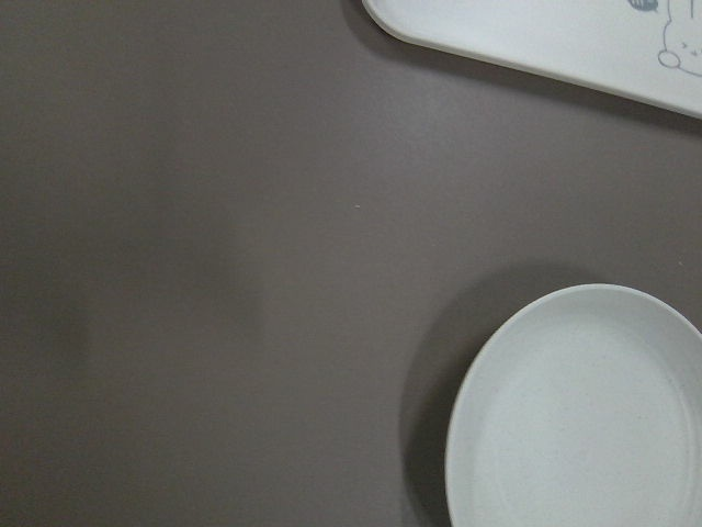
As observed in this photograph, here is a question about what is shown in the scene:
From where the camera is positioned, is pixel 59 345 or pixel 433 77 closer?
pixel 59 345

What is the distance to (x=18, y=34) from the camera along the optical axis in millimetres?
247

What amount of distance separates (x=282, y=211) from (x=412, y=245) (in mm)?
76

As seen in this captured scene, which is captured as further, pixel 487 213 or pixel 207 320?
pixel 487 213

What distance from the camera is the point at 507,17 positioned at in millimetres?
323

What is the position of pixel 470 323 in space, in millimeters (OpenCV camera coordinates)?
(69, 33, 296)

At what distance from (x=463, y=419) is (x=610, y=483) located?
0.119m

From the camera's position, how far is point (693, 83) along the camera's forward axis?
36.0 centimetres

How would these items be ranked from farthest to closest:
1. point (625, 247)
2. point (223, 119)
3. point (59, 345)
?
point (625, 247) → point (223, 119) → point (59, 345)

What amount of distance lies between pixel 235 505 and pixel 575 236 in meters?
0.252

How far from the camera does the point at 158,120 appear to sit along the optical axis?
0.261 meters

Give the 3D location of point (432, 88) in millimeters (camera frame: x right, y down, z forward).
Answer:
(49, -107, 306)

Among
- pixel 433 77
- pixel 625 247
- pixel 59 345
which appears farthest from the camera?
pixel 625 247

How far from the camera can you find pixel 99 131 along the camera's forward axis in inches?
9.95

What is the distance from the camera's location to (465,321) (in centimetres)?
29.6

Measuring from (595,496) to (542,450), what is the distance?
0.152 feet

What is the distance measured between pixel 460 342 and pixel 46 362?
0.694ft

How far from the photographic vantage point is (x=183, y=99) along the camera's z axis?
0.265 meters

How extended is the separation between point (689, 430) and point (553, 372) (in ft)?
0.346

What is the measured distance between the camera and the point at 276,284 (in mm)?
268

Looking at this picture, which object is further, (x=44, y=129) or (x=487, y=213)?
(x=487, y=213)

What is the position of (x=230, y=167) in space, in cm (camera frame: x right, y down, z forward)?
(-6.3, -5.2, 26.8)

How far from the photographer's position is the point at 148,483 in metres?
0.242
